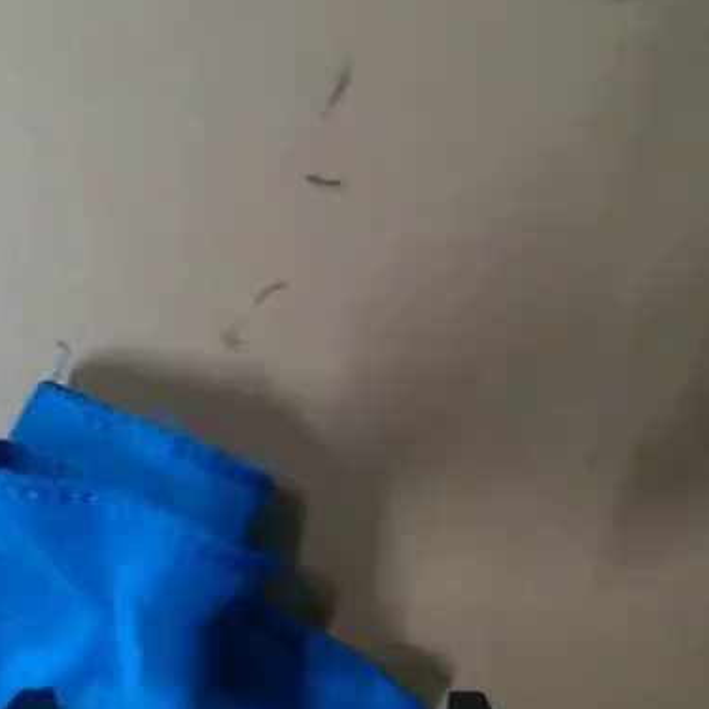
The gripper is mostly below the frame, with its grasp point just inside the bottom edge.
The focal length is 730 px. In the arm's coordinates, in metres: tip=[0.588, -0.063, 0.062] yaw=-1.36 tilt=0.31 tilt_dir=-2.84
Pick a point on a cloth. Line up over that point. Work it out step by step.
Cloth: pixel (137, 651)
Spot straight below the gripper: (261, 559)
Offset right in the image ≈ -0.027 m
Offset up in the image ≈ 0.004 m
Image right, in the arm's axes = (cos(yaw), sin(yaw)) = (cos(-1.36), sin(-1.36)) = (0.209, -0.978)
Image up, in the arm's axes = (-sin(yaw), cos(yaw)) = (0.978, 0.209)
Move = offset right × image right + offset up × image up = -0.027 × (0.209, -0.978) + 0.004 × (0.978, 0.209) = (-0.002, 0.027) m
Goal = tip + move = (0.588, -0.063) + (-0.002, 0.027) = (0.586, -0.036) m
Length of the move = √((-0.002)² + 0.027²) = 0.027 m
Lined up before the move (within 0.02 m)? 0.027 ≥ 0.02, so no
